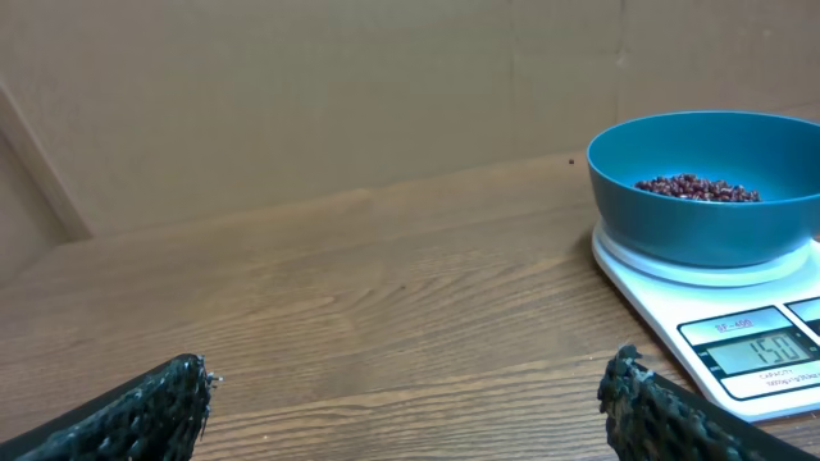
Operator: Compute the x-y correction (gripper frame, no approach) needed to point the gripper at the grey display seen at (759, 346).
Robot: 21.4cm right, then 10.3cm down
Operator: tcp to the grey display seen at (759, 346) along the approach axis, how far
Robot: 12.7cm
